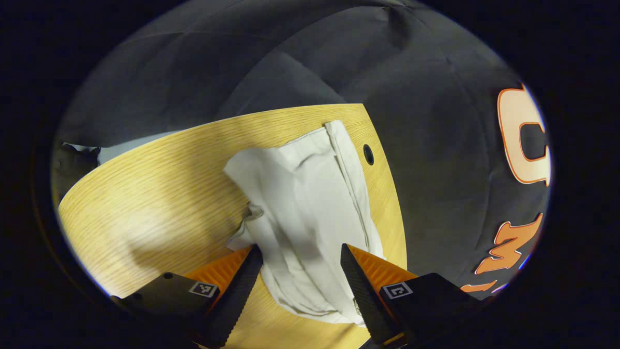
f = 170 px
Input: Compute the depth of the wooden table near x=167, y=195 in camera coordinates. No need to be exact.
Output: 10 cm
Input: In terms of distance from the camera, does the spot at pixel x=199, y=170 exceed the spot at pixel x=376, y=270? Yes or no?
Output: Yes
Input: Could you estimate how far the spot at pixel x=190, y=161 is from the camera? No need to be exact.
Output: 12 cm
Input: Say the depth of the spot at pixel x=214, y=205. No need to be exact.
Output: 13 cm
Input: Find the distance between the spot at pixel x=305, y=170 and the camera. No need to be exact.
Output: 20 cm
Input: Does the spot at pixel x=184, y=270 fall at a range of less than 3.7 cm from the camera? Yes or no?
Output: No
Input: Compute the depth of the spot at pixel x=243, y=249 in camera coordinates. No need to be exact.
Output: 12 cm
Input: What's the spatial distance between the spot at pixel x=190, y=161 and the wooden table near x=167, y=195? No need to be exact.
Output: 4 cm
